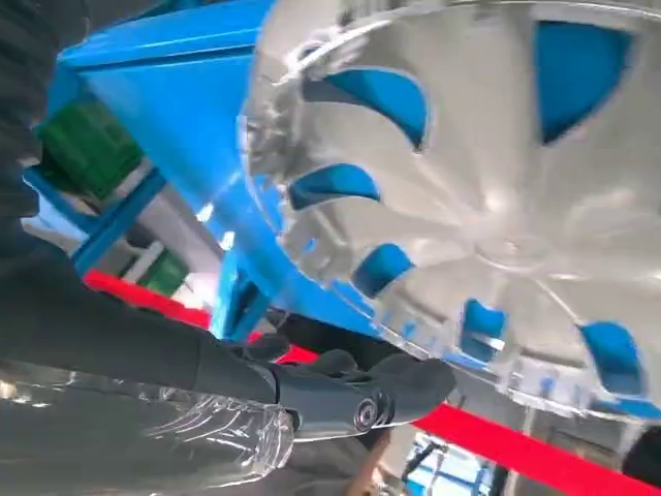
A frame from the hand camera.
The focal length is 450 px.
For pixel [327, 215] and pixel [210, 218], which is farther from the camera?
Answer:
Pixel [210, 218]
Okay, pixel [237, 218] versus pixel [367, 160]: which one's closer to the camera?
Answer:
Pixel [367, 160]
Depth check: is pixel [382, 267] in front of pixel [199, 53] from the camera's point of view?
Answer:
No
